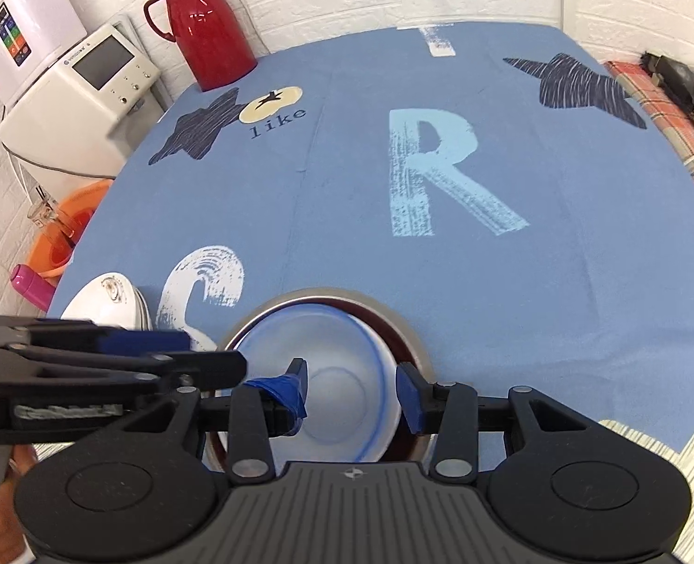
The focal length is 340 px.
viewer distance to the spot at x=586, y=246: 9 inches
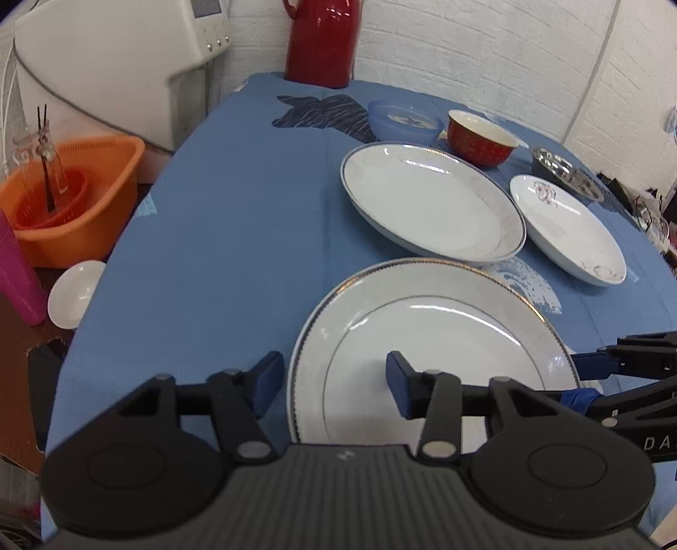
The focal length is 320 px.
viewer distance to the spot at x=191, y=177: 11 inches
